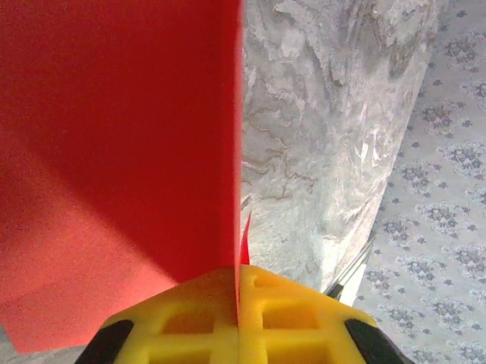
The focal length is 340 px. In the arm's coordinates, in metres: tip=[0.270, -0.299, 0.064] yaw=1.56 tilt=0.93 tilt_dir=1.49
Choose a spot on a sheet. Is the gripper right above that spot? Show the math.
Sheet: at (99, 149)
Where the gripper would land: (137, 225)
Error right in the picture: about -0.006 m
Error up in the picture: about 0.032 m
Picture right, in the arm's axes = (cos(yaw), sin(yaw)) = (cos(1.56), sin(1.56)) = (0.011, 1.000)
Picture up, in the arm's axes = (-sin(yaw), cos(yaw)) = (-1.000, 0.011)
Move = error right * picture right + error up * picture up = -0.006 * (0.011, 1.000) + 0.032 * (-1.000, 0.011) = (-0.032, -0.006) m
New position = tip + move = (0.270, -0.299) + (-0.032, -0.006) = (0.238, -0.305) m
Length of the move = sqrt((-0.032)^2 + (-0.006)^2) = 0.033 m
Lined up (within 0.02 m)? 0.033 >= 0.02, so no
